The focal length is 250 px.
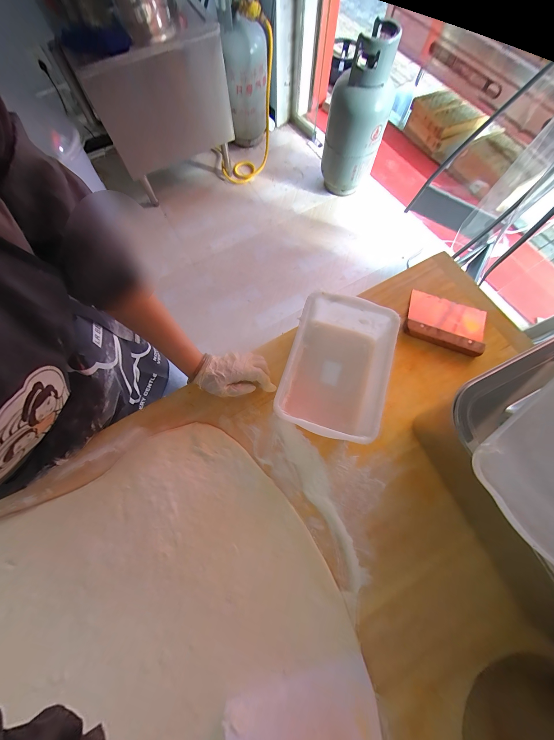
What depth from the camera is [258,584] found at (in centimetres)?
37.3

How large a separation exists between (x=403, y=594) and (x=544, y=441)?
0.937 feet

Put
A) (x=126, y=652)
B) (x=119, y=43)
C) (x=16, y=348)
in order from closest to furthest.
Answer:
(x=16, y=348) → (x=126, y=652) → (x=119, y=43)

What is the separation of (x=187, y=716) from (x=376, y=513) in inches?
14.23

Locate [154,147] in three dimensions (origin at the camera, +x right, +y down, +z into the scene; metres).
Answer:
(-0.598, -1.079, 1.235)

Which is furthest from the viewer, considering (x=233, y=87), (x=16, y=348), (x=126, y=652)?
(x=233, y=87)

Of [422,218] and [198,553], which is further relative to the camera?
[422,218]

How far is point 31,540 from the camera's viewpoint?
0.398 m

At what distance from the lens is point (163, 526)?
39.2 cm

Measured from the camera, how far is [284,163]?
1.630 metres

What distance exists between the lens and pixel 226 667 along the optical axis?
0.347m

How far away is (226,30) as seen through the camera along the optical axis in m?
1.292

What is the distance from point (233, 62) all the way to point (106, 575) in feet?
7.192

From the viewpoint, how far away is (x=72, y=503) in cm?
41.5

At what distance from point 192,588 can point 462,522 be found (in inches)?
16.70

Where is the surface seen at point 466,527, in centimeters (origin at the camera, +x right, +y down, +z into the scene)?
(29.4, 24.4, 39.4)

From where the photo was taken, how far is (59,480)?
42.5 centimetres

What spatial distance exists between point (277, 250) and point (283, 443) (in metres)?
1.373

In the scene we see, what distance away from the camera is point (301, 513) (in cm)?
40.4

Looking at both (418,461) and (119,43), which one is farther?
(119,43)

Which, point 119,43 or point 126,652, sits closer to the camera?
point 126,652

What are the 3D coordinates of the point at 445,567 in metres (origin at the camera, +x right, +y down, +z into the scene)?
(0.251, 0.293, 0.378)

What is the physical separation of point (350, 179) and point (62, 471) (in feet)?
6.149
